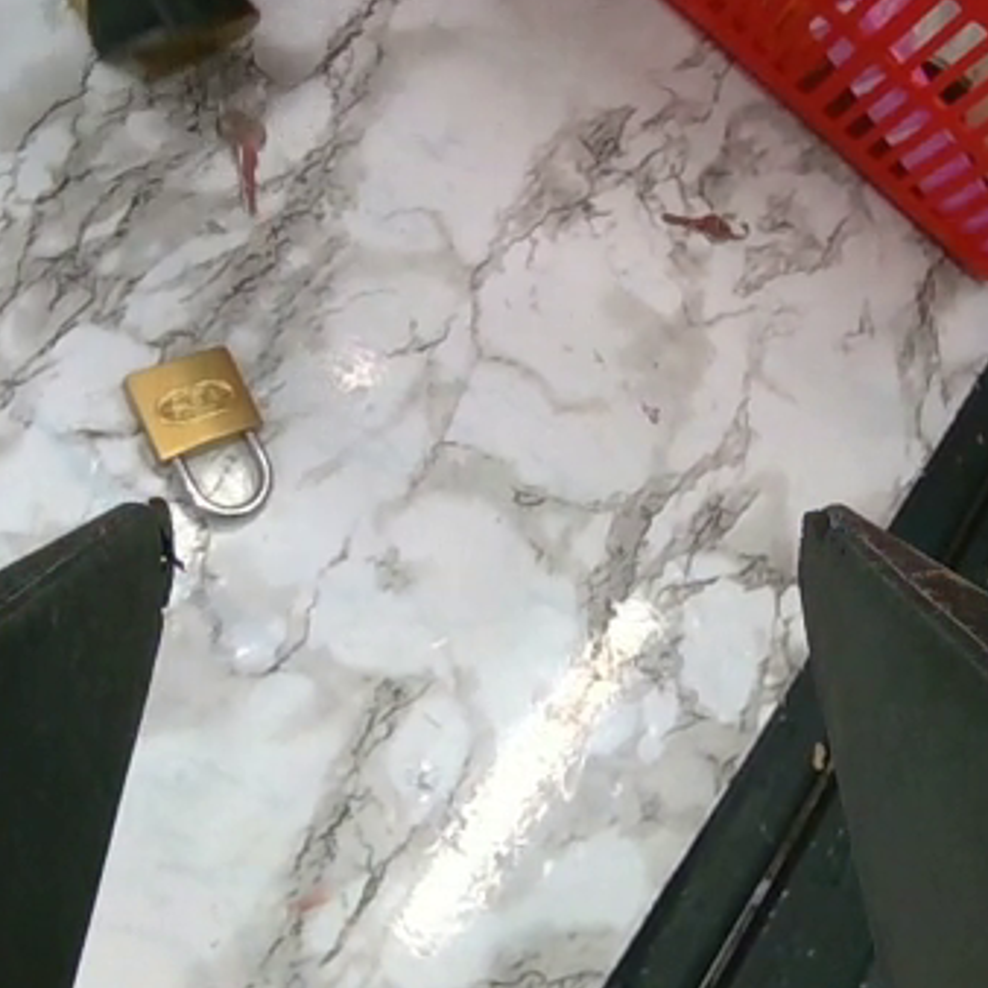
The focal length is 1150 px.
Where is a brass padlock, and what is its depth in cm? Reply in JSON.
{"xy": [194, 404], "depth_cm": 37.8}
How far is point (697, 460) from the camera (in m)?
0.462
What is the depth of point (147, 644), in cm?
14.2
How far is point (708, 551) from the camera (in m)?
0.448
